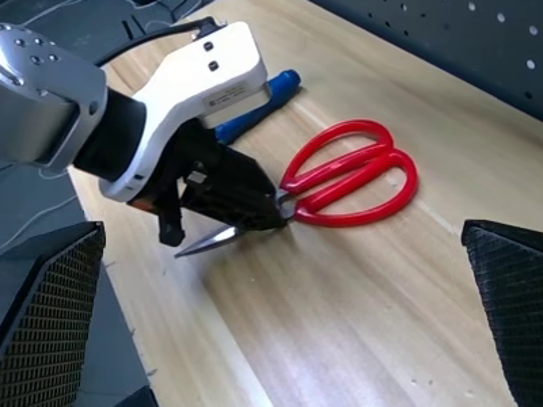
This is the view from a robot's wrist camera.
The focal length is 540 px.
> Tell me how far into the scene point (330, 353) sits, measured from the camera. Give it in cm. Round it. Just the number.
28
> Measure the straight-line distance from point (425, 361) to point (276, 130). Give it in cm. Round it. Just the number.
22
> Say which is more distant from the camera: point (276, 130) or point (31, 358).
point (276, 130)
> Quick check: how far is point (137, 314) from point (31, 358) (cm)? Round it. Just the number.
28
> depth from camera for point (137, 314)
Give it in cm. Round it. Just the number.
34
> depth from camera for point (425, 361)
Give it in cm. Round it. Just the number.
27
